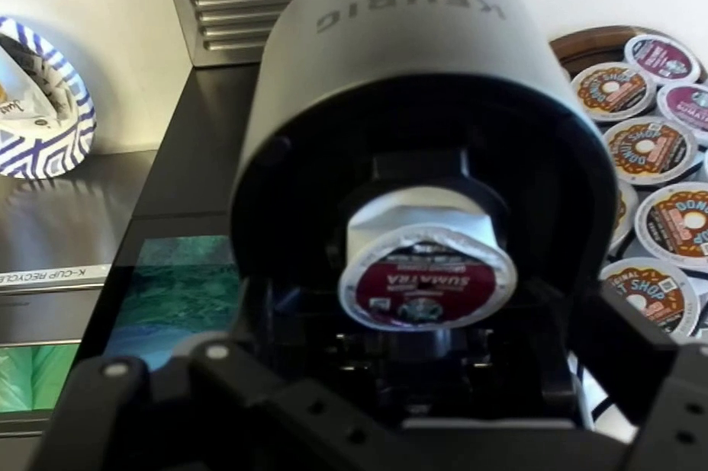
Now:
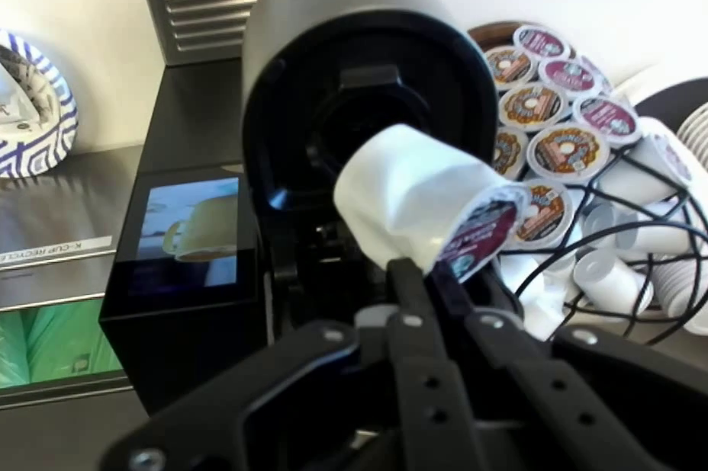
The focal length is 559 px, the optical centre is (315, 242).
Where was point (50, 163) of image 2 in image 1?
[67, 166]
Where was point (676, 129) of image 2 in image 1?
out of view
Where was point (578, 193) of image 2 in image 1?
[705, 286]
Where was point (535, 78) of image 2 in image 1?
[652, 108]
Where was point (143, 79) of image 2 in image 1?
[167, 79]
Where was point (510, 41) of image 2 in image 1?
[619, 54]
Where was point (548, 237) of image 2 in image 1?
hidden
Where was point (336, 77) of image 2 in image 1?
[368, 162]
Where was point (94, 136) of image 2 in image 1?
[118, 136]
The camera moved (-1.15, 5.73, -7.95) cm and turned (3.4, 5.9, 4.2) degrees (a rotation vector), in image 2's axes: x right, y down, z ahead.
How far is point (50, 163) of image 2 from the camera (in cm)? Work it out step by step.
Same point in image 1: (67, 166)
Lens distortion: small
Corrected for the turn = (67, 166) rotated by (-3.4, -5.9, -4.2) degrees = (-8, 218)
Shift in x = -8 - 50 = -58 px
Pixels from centre = -8 - 315 = -323 px
Depth = (focal length · move right - pixels from centre · move ahead) / shift = (559 · (-1.15) - (-323) · (-7.95)) / (-58) = (-642.85 - 2567.85) / (-58) = -3210.7 / (-58) = 55.4 cm
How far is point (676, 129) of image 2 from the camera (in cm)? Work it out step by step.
Same point in image 1: out of view, so can't triangulate
Depth ≈ 60.9 cm
